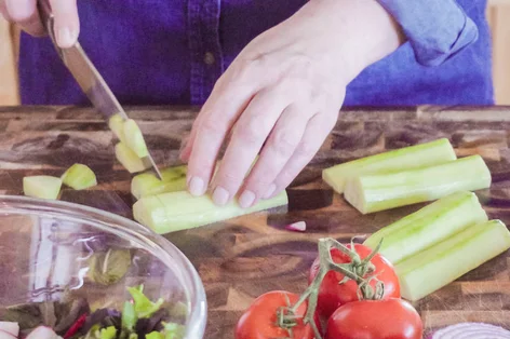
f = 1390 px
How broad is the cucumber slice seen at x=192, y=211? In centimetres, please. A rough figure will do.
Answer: 3
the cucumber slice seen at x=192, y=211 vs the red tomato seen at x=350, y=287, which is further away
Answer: cucumber slice
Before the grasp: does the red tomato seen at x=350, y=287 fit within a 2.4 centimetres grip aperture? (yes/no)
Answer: no
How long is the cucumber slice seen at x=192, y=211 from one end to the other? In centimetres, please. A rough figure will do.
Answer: 12
